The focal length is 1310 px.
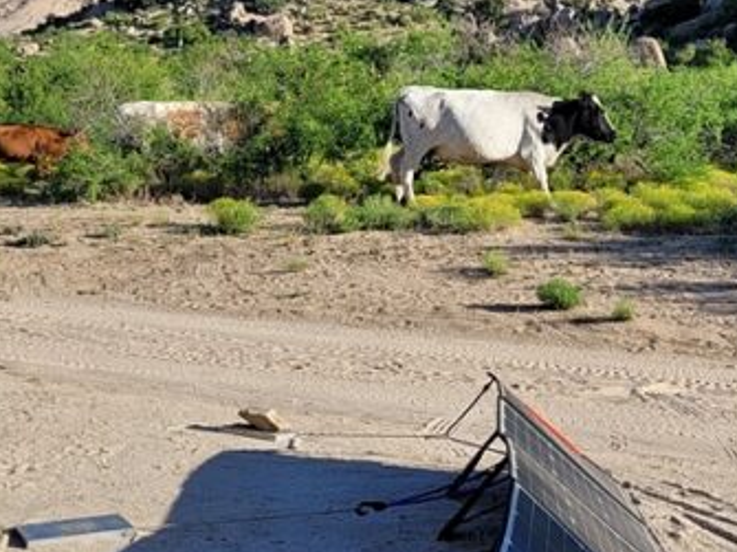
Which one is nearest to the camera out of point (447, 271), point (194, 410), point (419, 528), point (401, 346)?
point (419, 528)

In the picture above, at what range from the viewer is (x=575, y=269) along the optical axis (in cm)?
1224

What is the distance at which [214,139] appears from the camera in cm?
1908

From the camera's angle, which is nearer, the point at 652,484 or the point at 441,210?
the point at 652,484

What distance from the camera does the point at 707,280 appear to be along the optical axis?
11.6 meters

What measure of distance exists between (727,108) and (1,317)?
13.9m

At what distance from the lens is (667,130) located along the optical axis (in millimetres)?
18920

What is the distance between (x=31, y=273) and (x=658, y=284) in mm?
5989

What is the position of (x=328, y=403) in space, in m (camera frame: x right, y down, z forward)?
(-0.23, 0.76, 7.98)

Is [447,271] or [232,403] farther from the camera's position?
[447,271]

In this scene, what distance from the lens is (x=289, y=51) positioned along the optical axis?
24405mm

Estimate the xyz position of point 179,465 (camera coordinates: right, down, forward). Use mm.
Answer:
(-915, 916, 6558)

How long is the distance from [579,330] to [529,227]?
14.7ft

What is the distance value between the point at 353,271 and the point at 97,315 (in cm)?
262

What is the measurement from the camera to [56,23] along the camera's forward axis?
62646 mm

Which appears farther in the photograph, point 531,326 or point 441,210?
point 441,210

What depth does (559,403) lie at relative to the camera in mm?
7997

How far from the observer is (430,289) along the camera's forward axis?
11705 millimetres

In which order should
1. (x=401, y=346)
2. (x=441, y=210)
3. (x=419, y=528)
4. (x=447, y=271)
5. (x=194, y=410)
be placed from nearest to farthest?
(x=419, y=528), (x=194, y=410), (x=401, y=346), (x=447, y=271), (x=441, y=210)

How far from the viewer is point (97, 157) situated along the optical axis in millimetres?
18418

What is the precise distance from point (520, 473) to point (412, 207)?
1124 cm

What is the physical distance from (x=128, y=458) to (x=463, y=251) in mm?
7007

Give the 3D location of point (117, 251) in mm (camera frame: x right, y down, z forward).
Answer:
(-2598, -264, 13896)
